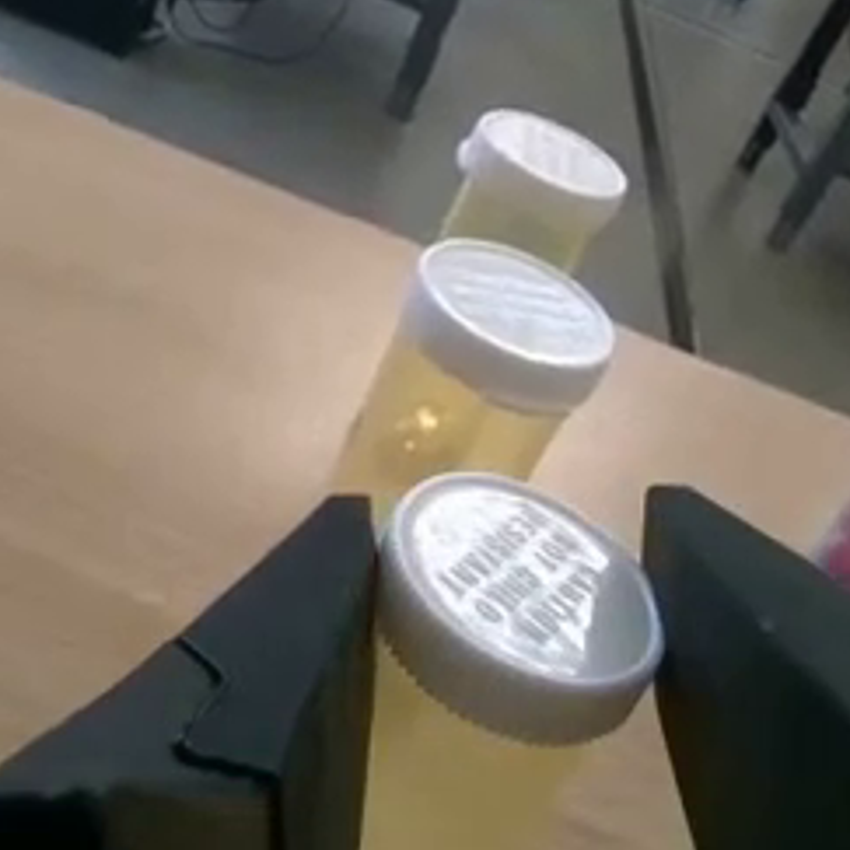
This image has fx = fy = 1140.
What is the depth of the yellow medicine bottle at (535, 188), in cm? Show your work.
Actual span ≈ 2.5 cm
Endpoints: (461, 168), (617, 210)
Span in pixels = √((617 - 461)² + (210 - 168)²) = 162 px
Distance from the camera = focal length × actual span / span in pixels = 1140 × 2.5 / 162 = 17.6 cm
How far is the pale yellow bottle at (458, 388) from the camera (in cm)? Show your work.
Actual span ≈ 2.3 cm
Endpoints: (386, 360), (559, 429)
Span in pixels = √((559 - 386)² + (429 - 360)²) = 186 px
Distance from the camera = focal length × actual span / span in pixels = 1140 × 2.3 / 186 = 14.1 cm
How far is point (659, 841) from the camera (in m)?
0.16
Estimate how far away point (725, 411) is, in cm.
27.0
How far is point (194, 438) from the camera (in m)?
0.20
